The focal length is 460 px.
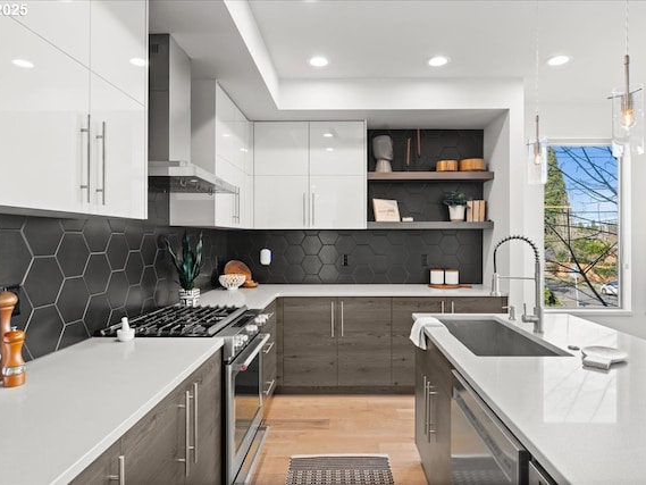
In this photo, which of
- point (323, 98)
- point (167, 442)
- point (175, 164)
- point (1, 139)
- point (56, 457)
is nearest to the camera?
point (56, 457)

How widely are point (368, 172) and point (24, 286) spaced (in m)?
3.20

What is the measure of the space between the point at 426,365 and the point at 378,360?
1.59m

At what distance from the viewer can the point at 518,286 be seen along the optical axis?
377 centimetres

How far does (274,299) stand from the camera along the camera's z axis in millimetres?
3636

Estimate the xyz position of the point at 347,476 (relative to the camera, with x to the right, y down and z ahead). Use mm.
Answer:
(140, 1298, 2532)

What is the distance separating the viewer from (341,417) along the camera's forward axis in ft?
11.1

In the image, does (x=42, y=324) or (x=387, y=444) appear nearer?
(x=42, y=324)

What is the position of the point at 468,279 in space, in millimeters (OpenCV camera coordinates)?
(1431, 368, 4450)

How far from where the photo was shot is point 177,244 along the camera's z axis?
126 inches

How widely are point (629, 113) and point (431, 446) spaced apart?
1.68 m

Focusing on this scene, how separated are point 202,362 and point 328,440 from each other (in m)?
1.57

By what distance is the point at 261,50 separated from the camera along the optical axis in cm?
303

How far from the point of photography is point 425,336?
2242 mm

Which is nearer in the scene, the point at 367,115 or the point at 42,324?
the point at 42,324

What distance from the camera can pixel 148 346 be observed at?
6.23 ft

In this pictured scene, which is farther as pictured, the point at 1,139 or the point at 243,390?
the point at 243,390

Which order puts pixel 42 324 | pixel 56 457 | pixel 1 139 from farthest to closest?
pixel 42 324 → pixel 1 139 → pixel 56 457

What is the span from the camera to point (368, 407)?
357 centimetres

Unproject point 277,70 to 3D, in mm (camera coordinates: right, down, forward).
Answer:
(-353, -1340, 3584)

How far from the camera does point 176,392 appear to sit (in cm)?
152

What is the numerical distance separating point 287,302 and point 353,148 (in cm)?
149

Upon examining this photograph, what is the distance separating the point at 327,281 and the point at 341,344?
0.83 meters
